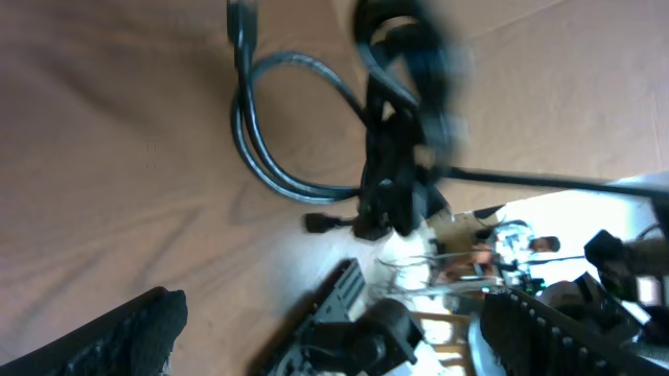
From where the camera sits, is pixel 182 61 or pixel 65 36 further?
pixel 182 61

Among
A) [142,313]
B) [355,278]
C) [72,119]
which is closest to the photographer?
[142,313]

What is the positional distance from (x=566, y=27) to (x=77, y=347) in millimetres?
917

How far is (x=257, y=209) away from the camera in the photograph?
0.47m

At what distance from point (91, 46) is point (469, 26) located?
74.2 centimetres

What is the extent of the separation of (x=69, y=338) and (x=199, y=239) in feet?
1.10

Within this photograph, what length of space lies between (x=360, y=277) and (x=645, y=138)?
688 mm

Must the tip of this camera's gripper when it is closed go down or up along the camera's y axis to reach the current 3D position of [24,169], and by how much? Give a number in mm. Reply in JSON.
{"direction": "up", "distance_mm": 48}

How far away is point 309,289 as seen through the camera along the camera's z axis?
0.54 m

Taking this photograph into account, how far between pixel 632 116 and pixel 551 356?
0.90 m

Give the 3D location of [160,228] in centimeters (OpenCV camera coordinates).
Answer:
(-18.0, 4.1, 34.5)

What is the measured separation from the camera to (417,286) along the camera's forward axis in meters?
3.25

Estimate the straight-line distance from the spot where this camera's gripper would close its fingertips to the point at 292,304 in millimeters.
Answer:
426

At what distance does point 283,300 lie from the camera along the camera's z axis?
18.93 inches

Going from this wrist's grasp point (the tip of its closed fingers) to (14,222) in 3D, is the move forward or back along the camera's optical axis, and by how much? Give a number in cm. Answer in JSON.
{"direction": "forward", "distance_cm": 15.4}

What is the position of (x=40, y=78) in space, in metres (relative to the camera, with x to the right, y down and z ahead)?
(-0.250, -0.092, 0.283)

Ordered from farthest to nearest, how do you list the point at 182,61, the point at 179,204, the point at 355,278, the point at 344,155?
the point at 344,155, the point at 355,278, the point at 182,61, the point at 179,204

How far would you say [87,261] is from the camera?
11.15 inches

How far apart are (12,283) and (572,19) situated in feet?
3.14

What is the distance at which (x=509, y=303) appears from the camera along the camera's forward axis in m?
0.09

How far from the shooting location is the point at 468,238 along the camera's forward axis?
14.093ft

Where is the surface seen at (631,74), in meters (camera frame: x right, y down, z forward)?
(0.613, -0.236, 0.698)

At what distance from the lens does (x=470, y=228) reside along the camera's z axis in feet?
14.25

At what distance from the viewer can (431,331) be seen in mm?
2226

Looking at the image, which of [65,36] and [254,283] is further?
[254,283]

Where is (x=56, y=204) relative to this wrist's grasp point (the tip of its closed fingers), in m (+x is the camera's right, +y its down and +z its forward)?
(-0.228, -0.021, 0.179)

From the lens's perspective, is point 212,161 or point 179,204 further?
point 212,161
